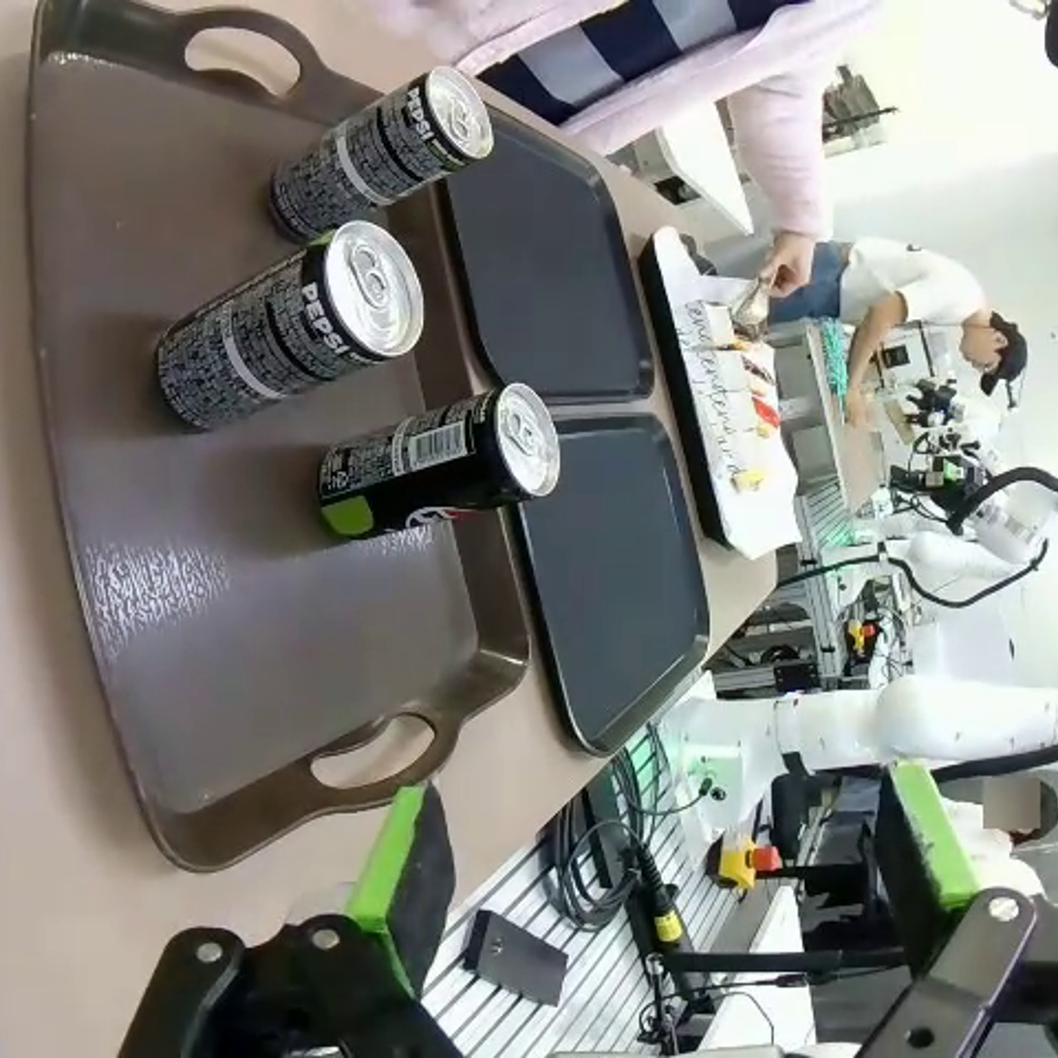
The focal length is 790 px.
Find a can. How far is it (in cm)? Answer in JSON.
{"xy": [483, 452], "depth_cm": 32.7}
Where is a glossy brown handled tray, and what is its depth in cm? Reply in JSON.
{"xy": [258, 644], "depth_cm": 33.4}
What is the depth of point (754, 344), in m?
1.050
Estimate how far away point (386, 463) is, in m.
0.353
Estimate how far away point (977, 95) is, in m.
3.257
